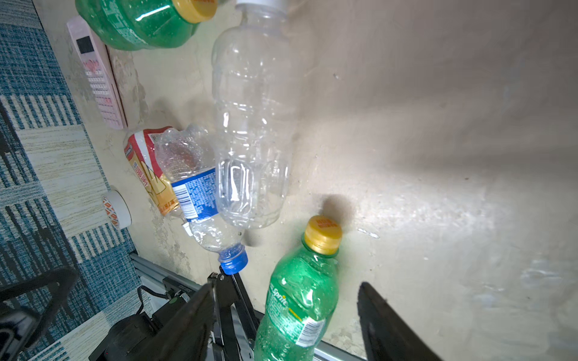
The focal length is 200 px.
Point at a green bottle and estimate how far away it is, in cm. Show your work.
Location: (300, 297)
Edge pixels: (269, 283), (338, 300)
Span in pixels = sqrt((338 - 269)^2 + (300 - 283)^2) = 71 px
True span ≈ 5.9 cm
Depth = focal length * true span / span in pixels = 200 * 5.9 / 71 = 16.6 cm
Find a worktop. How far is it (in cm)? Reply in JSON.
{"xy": [438, 203], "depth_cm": 13.3}
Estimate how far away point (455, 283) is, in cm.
14.2
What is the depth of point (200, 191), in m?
0.198
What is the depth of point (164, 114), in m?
0.279
